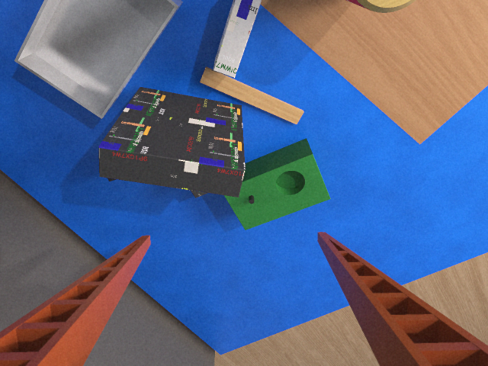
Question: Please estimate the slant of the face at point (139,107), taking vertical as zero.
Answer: 0°.

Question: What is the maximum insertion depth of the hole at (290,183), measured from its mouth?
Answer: 0.6 inches.

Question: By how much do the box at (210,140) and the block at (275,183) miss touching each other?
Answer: 2.0 inches.

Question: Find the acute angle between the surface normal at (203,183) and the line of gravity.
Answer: 0°.

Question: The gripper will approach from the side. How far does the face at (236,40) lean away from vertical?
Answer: 90°.

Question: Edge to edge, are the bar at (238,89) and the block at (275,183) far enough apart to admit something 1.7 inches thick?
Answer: No.

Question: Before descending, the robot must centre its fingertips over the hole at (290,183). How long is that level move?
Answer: 5.5 inches.

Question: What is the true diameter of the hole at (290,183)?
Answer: 1.4 inches.

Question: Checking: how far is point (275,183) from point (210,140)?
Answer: 5.3 inches.

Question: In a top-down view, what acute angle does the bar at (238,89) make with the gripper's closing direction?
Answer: 26°.

